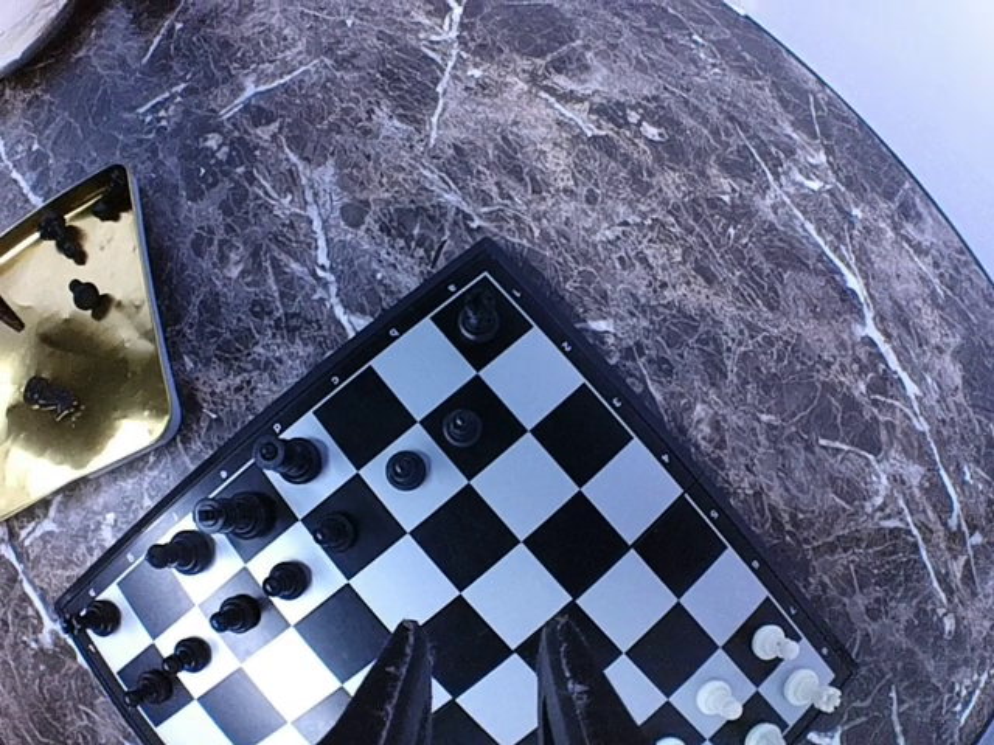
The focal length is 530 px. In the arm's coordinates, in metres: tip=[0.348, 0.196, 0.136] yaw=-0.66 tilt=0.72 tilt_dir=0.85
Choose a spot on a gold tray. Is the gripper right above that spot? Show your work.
Gold tray: at (112, 360)
Where the gripper would land: (471, 580)
Error right in the picture ≈ -0.187 m
Error up in the picture ≈ 0.094 m
Picture right, in the arm's axes = (cos(yaw), sin(yaw)) = (cos(-0.66), sin(-0.66)) = (0.790, -0.613)
Picture up, in the arm's axes = (-sin(yaw), cos(yaw)) = (0.613, 0.790)
Move = error right × picture right + error up × picture up = -0.187 × (0.790, -0.613) + 0.094 × (0.613, 0.790) = (-0.090, 0.189) m
New position = tip + move = (0.348, 0.196) + (-0.090, 0.189) = (0.258, 0.385) m
Length of the move = √((-0.090)² + 0.189²) = 0.209 m
Lined up (within 0.02 m)? 0.209 ≥ 0.02, so no
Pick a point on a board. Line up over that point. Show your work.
Board: at (575, 512)
Where the gripper would land: (471, 580)
Error right in the picture ≈ 0.041 m
Error up in the picture ≈ 0.027 m
Picture right, in the arm's axes = (cos(yaw), sin(yaw)) = (cos(-0.66), sin(-0.66)) = (0.790, -0.613)
Picture up, in the arm's axes = (-sin(yaw), cos(yaw)) = (0.613, 0.790)
Move = error right × picture right + error up × picture up = 0.041 × (0.790, -0.613) + 0.027 × (0.613, 0.790) = (0.049, -0.004) m
New position = tip + move = (0.348, 0.196) + (0.049, -0.004) = (0.397, 0.192) m
Length of the move = √(0.049² + (-0.004)²) = 0.049 m
Lined up to begin with (within 0.02 m)? 0.049 ≥ 0.02, so no
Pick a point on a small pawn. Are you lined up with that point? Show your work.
Small pawn: at (771, 644)
Where the gripper would land: (471, 580)
Error right in the picture ≈ 0.130 m
Error up in the picture ≈ -0.039 m
Picture right, in the arm's axes = (cos(yaw), sin(yaw)) = (cos(-0.66), sin(-0.66)) = (0.790, -0.613)
Picture up, in the arm's axes = (-sin(yaw), cos(yaw)) = (0.613, 0.790)
Move = error right × picture right + error up × picture up = 0.130 × (0.790, -0.613) + (-0.039) × (0.613, 0.790) = (0.079, -0.111) m
New position = tip + move = (0.348, 0.196) + (0.079, -0.111) = (0.427, 0.085) m
Length of the move = √(0.079² + (-0.111)²) = 0.136 m
Lined up (within 0.02 m)? 0.136 ≥ 0.02, so no
